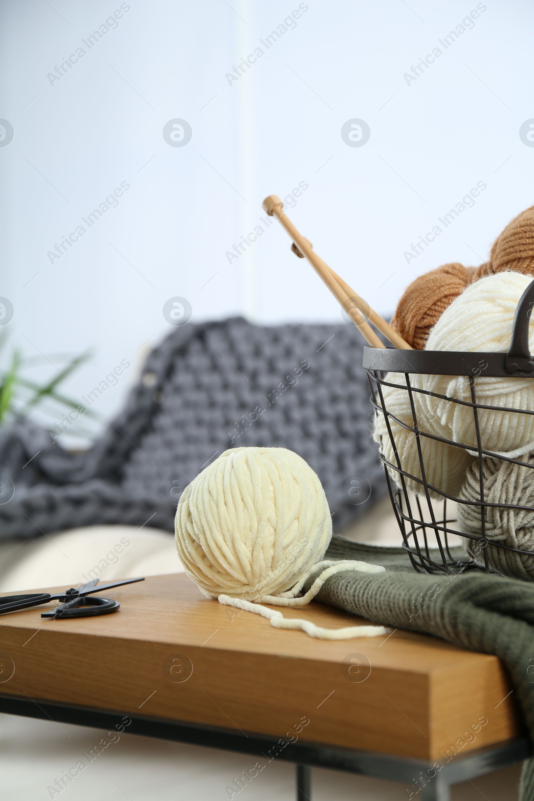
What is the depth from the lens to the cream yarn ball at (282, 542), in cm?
123.2
